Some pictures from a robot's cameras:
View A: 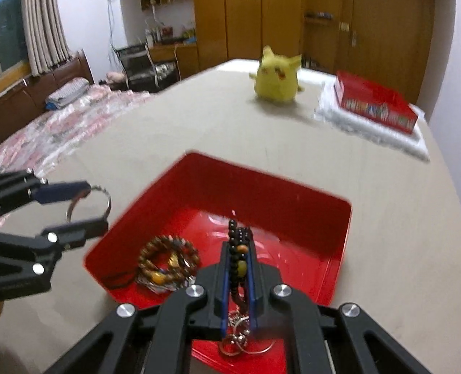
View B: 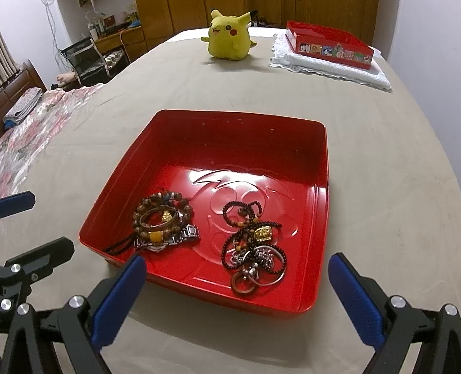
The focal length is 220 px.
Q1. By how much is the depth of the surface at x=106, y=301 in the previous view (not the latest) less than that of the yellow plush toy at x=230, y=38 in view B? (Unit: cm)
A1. 27

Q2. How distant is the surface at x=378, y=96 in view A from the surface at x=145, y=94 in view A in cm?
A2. 170

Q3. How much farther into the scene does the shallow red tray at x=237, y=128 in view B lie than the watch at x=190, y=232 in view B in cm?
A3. 6

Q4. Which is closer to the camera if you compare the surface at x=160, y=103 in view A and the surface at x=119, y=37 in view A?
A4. surface at x=160, y=103 in view A

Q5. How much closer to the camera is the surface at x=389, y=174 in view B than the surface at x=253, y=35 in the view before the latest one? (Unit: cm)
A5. 140

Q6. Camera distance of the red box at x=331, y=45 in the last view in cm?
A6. 47

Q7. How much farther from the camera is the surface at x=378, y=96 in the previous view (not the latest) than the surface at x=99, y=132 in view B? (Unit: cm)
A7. 19

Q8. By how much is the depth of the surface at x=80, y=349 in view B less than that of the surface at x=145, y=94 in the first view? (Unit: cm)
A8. 163

